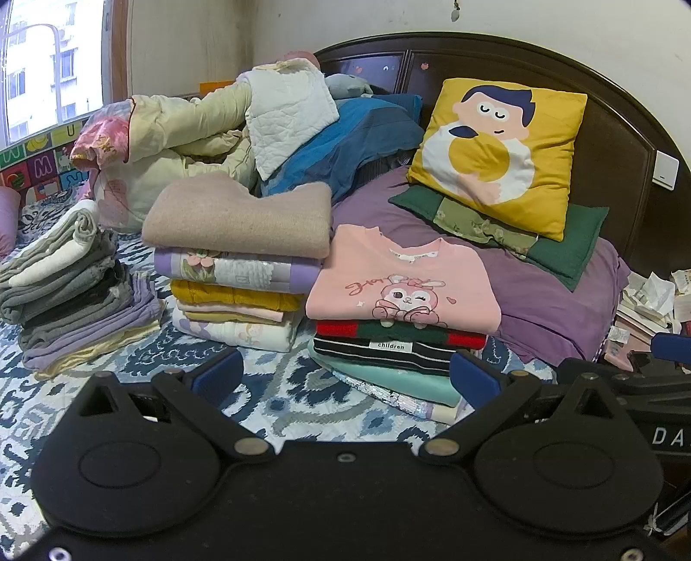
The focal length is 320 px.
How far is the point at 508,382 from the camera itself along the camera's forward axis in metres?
0.093

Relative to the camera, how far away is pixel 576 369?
0.399 ft

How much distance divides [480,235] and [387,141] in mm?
315

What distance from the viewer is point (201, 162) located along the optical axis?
78.6cm

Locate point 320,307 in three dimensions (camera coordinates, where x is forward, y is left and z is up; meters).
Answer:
(0.331, 0.027, -0.030)

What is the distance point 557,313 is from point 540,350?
0.211ft

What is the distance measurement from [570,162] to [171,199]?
72.6 cm

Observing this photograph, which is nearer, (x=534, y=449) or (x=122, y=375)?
(x=534, y=449)

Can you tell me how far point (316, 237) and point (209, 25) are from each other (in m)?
1.836

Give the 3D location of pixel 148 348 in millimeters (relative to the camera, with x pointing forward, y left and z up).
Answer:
(440, 319, -113)

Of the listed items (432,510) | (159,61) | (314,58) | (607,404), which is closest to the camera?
(432,510)

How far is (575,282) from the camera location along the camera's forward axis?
0.460 m

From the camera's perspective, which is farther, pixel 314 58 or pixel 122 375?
pixel 314 58

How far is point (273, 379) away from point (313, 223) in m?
0.213

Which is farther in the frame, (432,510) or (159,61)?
(159,61)

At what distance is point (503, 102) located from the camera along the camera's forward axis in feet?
1.884

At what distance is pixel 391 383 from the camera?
365 millimetres

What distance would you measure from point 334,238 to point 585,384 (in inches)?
14.51

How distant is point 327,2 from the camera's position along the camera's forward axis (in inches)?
39.40

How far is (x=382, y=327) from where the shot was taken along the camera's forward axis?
33.2 cm

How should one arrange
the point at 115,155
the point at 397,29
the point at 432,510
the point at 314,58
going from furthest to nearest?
the point at 314,58
the point at 397,29
the point at 115,155
the point at 432,510

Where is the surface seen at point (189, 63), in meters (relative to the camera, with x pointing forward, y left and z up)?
(1.335, 0.871, 1.189)

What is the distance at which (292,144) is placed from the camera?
2.667 ft
